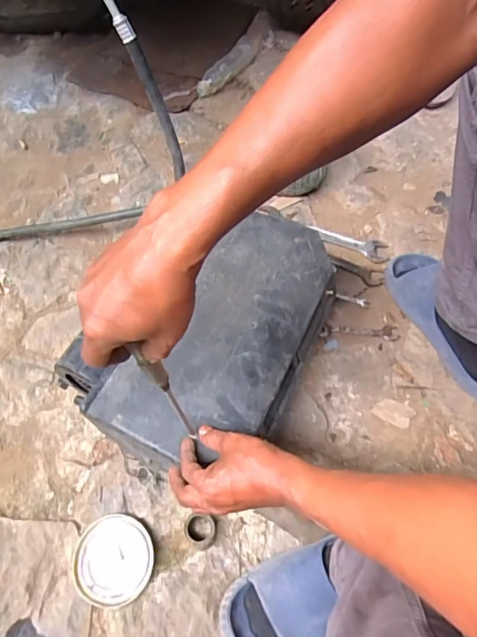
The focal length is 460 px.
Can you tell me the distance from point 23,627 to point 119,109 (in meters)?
1.056

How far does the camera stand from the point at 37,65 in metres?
1.210

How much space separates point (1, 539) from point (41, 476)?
91 millimetres

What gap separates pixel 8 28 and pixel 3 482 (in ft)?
4.217

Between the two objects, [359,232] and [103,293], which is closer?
[103,293]

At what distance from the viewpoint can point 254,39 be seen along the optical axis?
121.8 centimetres

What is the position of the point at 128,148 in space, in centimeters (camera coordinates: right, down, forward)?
(-25.9, -40.2, 103.2)

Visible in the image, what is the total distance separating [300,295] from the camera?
25.33 inches

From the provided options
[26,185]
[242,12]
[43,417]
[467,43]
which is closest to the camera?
[467,43]

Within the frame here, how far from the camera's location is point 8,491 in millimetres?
687

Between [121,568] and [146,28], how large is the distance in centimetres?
137.5

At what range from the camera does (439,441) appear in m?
0.728

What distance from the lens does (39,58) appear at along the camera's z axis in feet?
4.022

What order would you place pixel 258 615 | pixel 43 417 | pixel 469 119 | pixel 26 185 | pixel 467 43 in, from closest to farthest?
pixel 467 43
pixel 469 119
pixel 258 615
pixel 43 417
pixel 26 185

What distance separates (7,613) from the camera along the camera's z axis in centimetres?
61.4

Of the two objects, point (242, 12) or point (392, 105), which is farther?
point (242, 12)

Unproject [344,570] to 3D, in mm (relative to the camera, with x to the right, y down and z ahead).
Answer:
(114, 269, 524)

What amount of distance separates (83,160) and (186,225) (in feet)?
2.875

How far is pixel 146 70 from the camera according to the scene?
2.505ft

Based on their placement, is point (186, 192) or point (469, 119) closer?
point (186, 192)

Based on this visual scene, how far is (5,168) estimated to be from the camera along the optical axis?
999mm

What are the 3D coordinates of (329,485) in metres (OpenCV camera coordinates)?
(0.077, 0.140, 0.406)

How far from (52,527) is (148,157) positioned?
0.759 m
